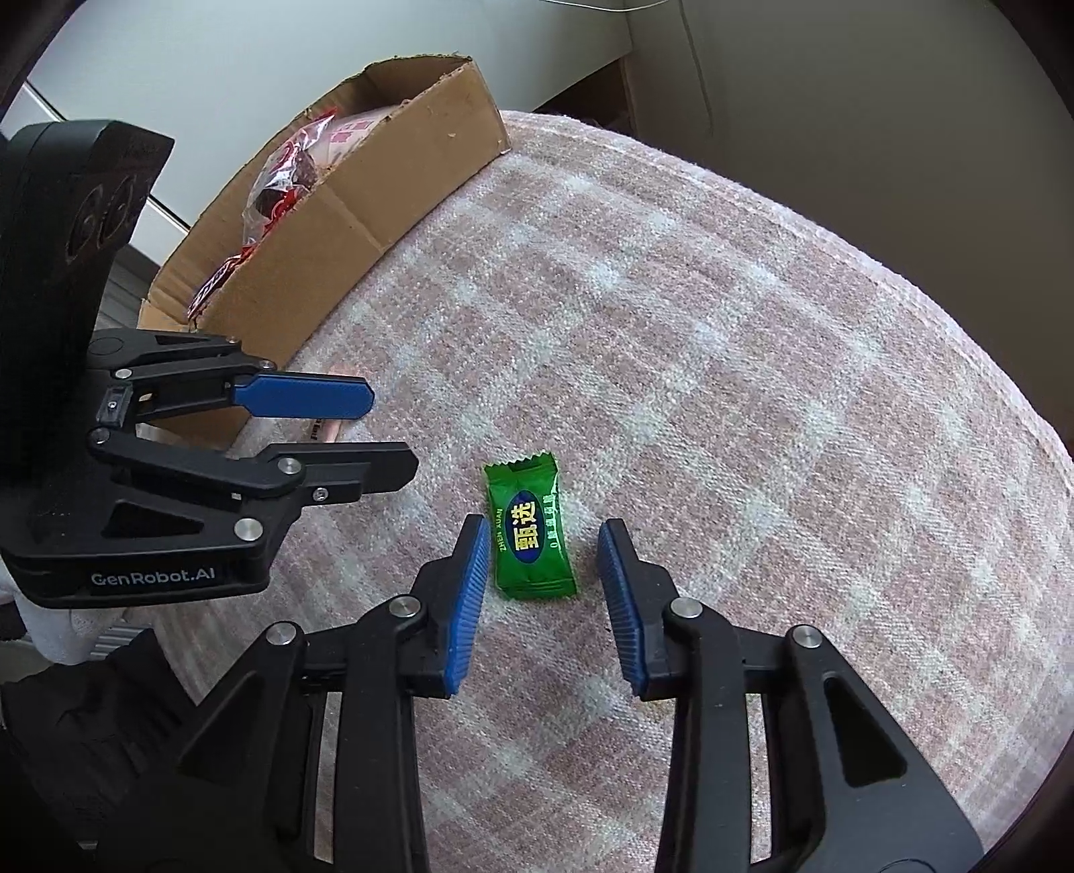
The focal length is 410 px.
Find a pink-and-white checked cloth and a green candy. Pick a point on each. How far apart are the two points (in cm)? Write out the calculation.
Pink-and-white checked cloth: at (796, 434), depth ≈ 11.6 cm
Green candy: at (523, 489), depth ≈ 13.2 cm
Difference in the image plane ≈ 9.1 cm
Depth difference = 13.2 - 11.6 = 1.6 cm
Total distance = √(difference in the image plane² + depth difference²) = √(9.1² + 1.6²) = 9.2 cm
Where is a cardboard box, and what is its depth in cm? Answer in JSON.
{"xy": [445, 131], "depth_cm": 16.5}
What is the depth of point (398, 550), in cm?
14.3
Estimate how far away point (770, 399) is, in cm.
12.2
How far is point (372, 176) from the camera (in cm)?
15.5
